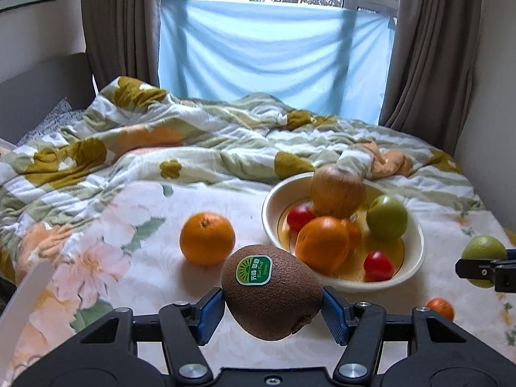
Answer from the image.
If you had to point to where the cream bowl at pixel column 416, row 247 isn't, would you point right or left of centre?
Answer:
left
After spinning the image half a turn, is the brownish apple at pixel column 336, row 192 on the right-hand side?
Answer:
no
Pushing the brown kiwi in a straight line until it touches the green apple at pixel column 387, row 218: which way does the brown kiwi travel in the camera's view, left or right?
Answer:
right
Would the green apple at pixel column 387, row 218 be cut away before the middle if you cropped the photo bit by bit from its left side?
Answer:
no
If the picture were mirrored vertically, on which side of the loose orange at pixel column 207, row 237 would the brownish apple at pixel column 336, row 192 show up, right or left?
Answer:
right
Starting from the centre of the picture, which direction leads away from the cream bowl at pixel column 416, row 247, left or right?
Answer:
left
